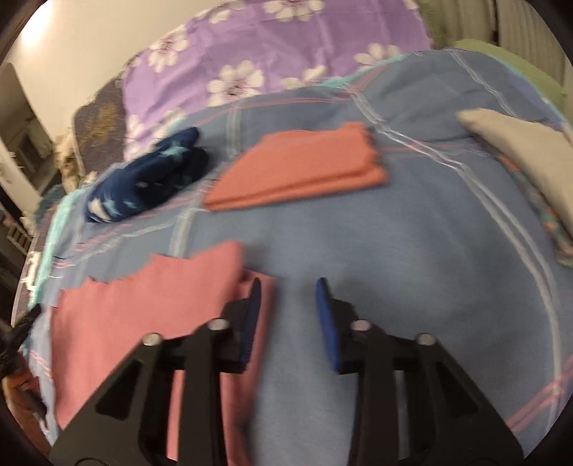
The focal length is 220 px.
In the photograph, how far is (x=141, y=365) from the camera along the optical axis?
0.170 ft

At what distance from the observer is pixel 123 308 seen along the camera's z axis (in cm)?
18.9

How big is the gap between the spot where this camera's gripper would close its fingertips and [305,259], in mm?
37

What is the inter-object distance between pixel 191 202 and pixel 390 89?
46.5 centimetres

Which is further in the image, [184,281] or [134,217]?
[134,217]

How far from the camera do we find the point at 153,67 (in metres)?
0.679

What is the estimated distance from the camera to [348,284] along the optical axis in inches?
5.41

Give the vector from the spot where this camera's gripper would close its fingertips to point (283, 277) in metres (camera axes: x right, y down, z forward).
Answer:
(-0.004, 0.001, 0.029)

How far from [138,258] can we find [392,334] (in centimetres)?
28.4

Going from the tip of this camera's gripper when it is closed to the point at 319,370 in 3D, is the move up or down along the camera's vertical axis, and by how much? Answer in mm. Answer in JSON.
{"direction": "down", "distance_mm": 49}

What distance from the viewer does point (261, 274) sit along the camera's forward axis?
6.44 inches

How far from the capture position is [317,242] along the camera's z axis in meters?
0.168

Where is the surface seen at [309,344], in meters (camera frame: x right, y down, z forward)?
(0.014, 0.073, 0.122)

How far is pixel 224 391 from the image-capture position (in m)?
0.113

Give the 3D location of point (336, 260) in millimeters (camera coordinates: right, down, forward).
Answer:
(35, 23, 152)

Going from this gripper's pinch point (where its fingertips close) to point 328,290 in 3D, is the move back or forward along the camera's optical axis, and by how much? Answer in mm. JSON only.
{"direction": "back", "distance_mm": 26}

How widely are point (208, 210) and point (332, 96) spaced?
17.94 inches

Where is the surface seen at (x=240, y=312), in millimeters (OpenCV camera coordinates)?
(-20, 37, 88)

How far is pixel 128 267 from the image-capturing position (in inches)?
9.08

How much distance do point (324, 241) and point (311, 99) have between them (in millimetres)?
464

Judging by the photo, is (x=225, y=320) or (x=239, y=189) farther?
(x=239, y=189)

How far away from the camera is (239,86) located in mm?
705

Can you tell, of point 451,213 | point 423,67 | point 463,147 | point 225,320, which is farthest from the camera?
point 423,67

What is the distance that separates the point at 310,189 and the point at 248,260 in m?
0.084

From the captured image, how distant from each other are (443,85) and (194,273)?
0.554 meters

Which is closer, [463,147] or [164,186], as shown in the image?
[463,147]

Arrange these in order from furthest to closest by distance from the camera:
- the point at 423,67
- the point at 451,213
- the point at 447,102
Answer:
the point at 423,67
the point at 447,102
the point at 451,213
